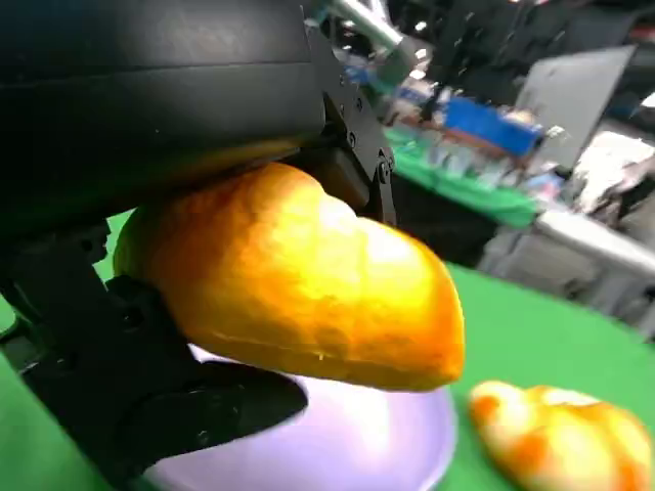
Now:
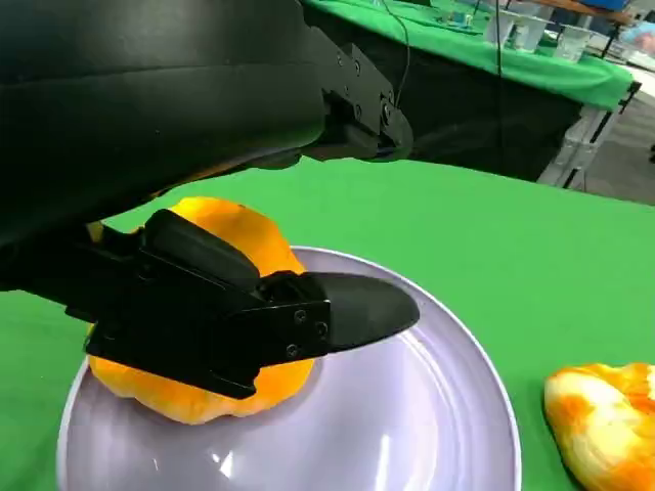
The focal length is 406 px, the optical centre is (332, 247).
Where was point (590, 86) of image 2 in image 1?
[503, 209]
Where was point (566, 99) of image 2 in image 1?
[485, 217]
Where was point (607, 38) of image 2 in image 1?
[517, 178]
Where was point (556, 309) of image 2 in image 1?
[476, 353]
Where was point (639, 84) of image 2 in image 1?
[542, 212]
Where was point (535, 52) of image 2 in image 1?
[462, 177]
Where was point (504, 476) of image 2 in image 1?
[434, 439]
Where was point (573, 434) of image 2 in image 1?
[487, 423]
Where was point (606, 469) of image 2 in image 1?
[511, 444]
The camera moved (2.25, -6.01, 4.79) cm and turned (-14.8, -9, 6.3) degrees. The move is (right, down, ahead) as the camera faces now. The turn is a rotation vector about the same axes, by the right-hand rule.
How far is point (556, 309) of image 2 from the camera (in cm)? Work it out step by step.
In image 1: (476, 353)
Lens distortion: small
With the camera's turn undone = (476, 353) rotated by (14.8, 9, -6.3) degrees = (553, 229)
Shift in y = 229 - 309 = -80 px
Pixels from centre = 229 - 247 = -18 px
Depth = (focal length * move down - pixels from centre * move ahead) / shift = (406 * (-6.01) - (-18) * 4.79) / (-80) = (-2440.06 - (-86.22)) / (-80) = -2353.84 / (-80) = 29.4 cm
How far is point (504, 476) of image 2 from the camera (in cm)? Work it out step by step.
In image 1: (434, 439)
Lens distortion: small
With the camera's turn undone = (434, 439) rotated by (14.8, 9, -6.3) degrees = (509, 314)
Shift in y = 314 - 476 = -162 px
Pixels from centre = 314 - 247 = 67 px
Depth = (focal length * move down - pixels from centre * move ahead) / shift = (406 * (-6.01) - 67 * 4.79) / (-162) = (-2440.06 - 320.93) / (-162) = -2760.99 / (-162) = 17.0 cm
